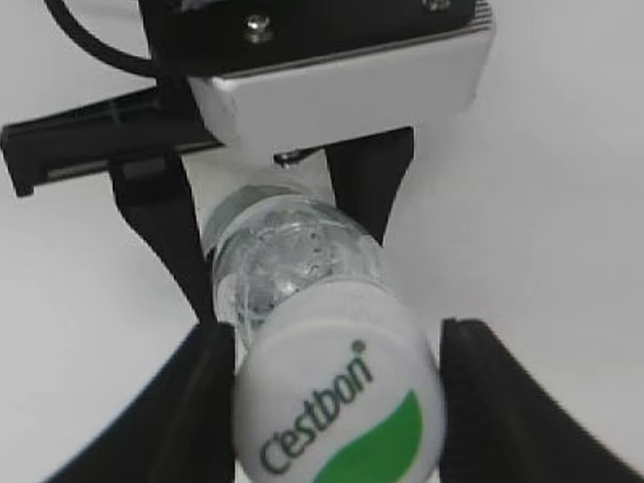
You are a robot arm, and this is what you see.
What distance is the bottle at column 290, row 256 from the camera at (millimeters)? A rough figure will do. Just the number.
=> 231
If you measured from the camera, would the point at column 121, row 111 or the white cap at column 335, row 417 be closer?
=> white cap at column 335, row 417
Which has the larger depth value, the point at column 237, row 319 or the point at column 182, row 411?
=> point at column 237, row 319
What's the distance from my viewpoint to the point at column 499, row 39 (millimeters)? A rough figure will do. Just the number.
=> 369
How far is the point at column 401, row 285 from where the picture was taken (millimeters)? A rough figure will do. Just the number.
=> 372
